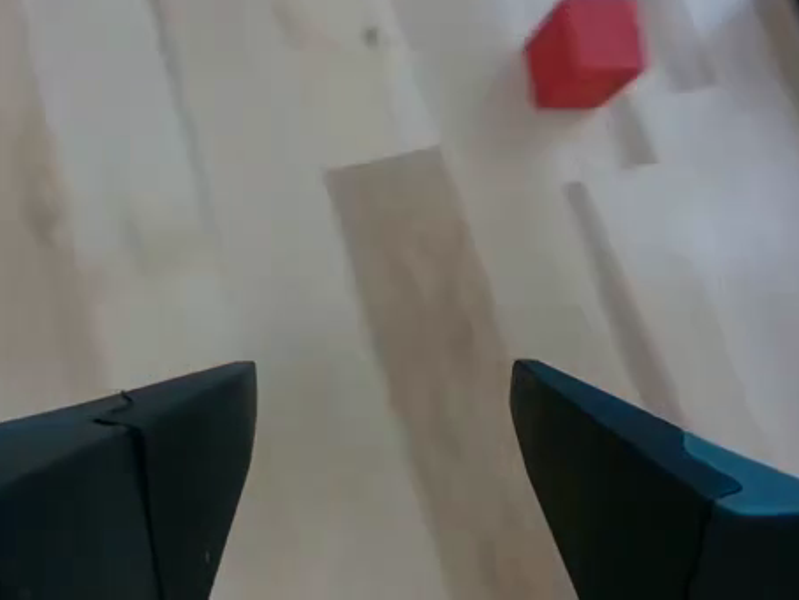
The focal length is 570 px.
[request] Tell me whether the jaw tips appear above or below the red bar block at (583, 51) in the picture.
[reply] Below
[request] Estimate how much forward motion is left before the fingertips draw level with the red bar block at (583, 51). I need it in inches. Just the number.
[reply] 4.6
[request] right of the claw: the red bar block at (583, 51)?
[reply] Yes
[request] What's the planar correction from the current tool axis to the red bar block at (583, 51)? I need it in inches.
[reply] right: 3.0, then up: 2.6
